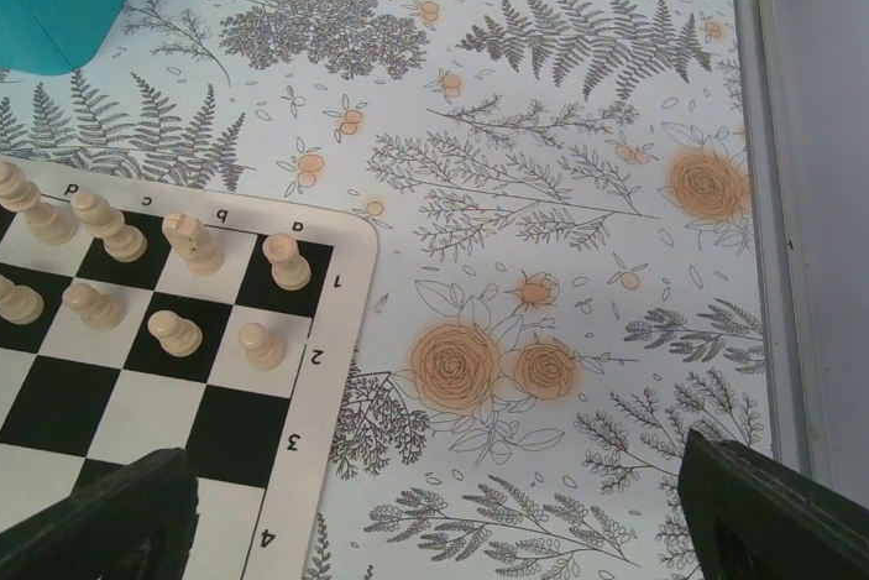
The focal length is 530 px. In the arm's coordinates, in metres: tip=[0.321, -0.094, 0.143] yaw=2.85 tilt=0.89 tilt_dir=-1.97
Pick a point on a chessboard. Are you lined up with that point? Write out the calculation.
Chessboard: pixel (52, 397)
Where the gripper would land, going straight down: (414, 509)
Offset right in the image ~ -0.152 m
Offset up in the image ~ 0.042 m
Image right, in the arm's axes = (cos(yaw), sin(yaw)) = (cos(2.85), sin(2.85)) = (-0.958, 0.287)
Image up, in the arm's axes = (-sin(yaw), cos(yaw)) = (-0.287, -0.958)
Move = offset right * image right + offset up * image up = -0.152 * (-0.958, 0.287) + 0.042 * (-0.287, -0.958) = (0.134, -0.084) m
New position = tip + move = (0.321, -0.094) + (0.134, -0.084) = (0.455, -0.178) m
Distance to move = sqrt(0.134**2 + (-0.084)**2) = 0.158 m
Lined up (within 0.02 m)? 0.158 >= 0.02, so no
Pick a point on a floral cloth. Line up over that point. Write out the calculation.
Floral cloth: pixel (503, 116)
Where the gripper would land, going straight down: (414, 509)
Offset right in the image ~ 0.046 m
Offset up in the image ~ 0.203 m
Image right, in the arm's axes = (cos(yaw), sin(yaw)) = (cos(2.85), sin(2.85)) = (-0.958, 0.287)
Image up, in the arm's axes = (-sin(yaw), cos(yaw)) = (-0.287, -0.958)
Move = offset right * image right + offset up * image up = 0.046 * (-0.958, 0.287) + 0.203 * (-0.287, -0.958) = (-0.102, -0.181) m
New position = tip + move = (0.321, -0.094) + (-0.102, -0.181) = (0.219, -0.275) m
Distance to move = sqrt((-0.102)**2 + (-0.181)**2) = 0.208 m
Lined up before the move (within 0.02 m)? 0.208 >= 0.02, so no
